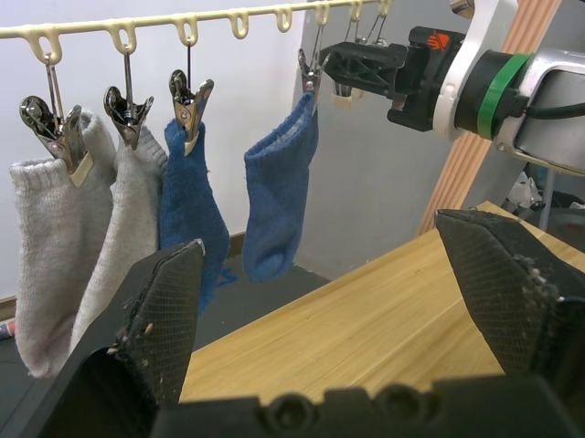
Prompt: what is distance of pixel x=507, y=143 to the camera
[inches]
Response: 8.0 inches

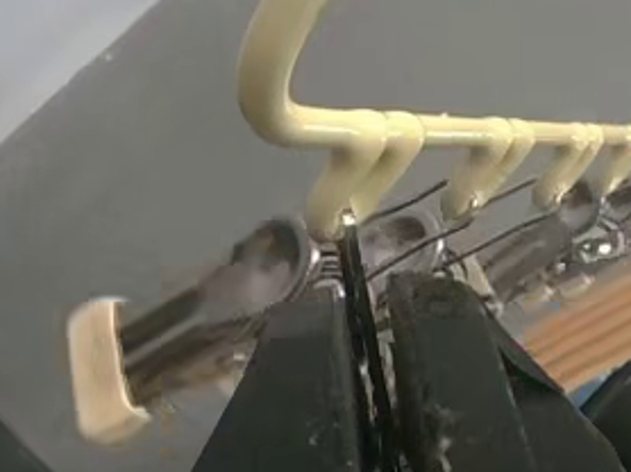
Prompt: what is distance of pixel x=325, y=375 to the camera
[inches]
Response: 3.1 inches

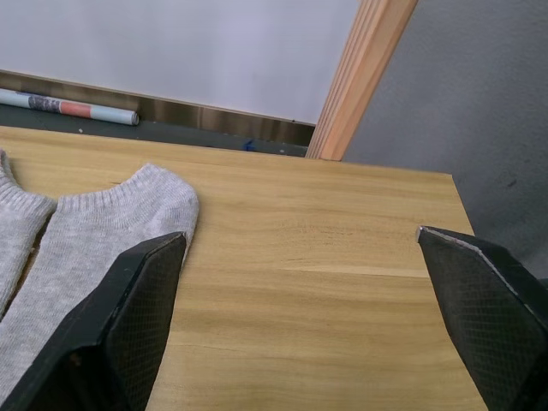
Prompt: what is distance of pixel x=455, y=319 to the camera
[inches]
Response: 3.3 inches

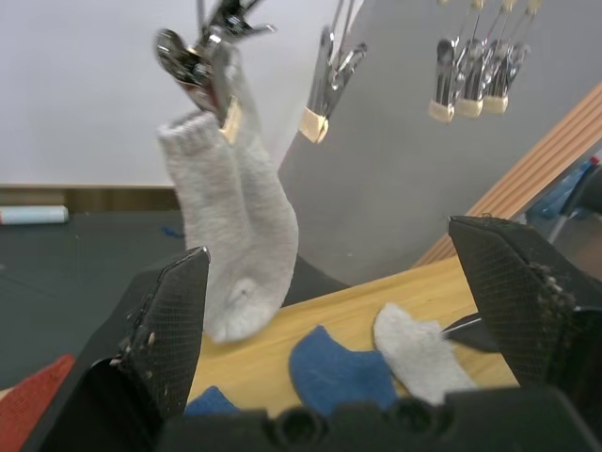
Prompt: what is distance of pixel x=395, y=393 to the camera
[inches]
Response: 12.5 inches

